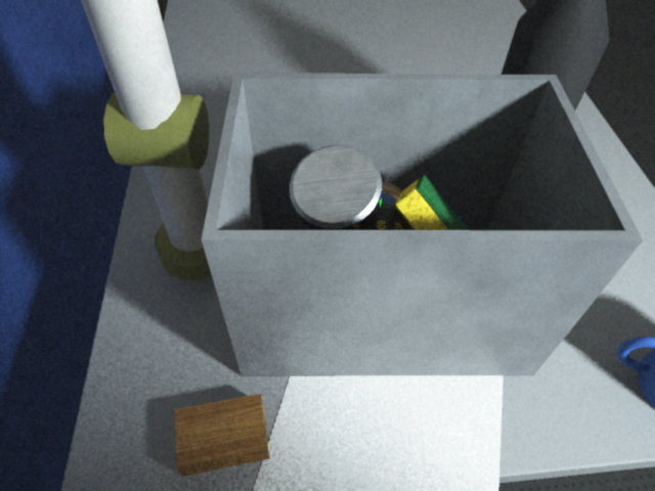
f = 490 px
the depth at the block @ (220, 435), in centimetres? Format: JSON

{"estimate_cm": 43.9}

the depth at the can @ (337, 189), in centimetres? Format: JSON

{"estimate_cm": 44.6}

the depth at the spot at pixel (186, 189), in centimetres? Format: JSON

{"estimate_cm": 49.3}

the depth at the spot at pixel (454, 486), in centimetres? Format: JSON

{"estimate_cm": 44.2}

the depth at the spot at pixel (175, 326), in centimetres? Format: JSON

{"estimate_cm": 54.0}

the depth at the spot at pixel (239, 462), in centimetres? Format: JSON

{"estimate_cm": 44.6}

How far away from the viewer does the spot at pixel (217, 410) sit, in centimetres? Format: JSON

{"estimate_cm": 45.2}

